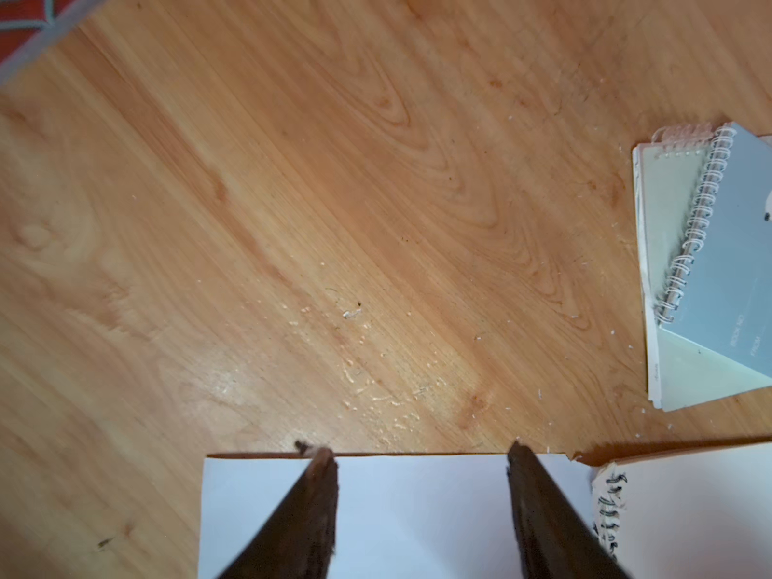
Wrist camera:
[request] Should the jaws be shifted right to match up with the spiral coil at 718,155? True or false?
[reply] true
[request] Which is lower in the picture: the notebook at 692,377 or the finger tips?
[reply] the finger tips
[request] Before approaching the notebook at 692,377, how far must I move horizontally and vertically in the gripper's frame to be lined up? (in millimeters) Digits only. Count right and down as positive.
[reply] (213, 86)
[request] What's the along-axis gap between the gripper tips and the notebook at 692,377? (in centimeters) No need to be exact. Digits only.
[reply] 13
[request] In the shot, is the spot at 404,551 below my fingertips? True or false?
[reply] true
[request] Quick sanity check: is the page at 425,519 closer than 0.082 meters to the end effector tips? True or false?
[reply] false
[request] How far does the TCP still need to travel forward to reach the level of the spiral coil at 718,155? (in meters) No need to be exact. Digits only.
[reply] 0.20
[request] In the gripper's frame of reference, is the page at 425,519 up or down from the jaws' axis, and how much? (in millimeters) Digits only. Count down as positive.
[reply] 149
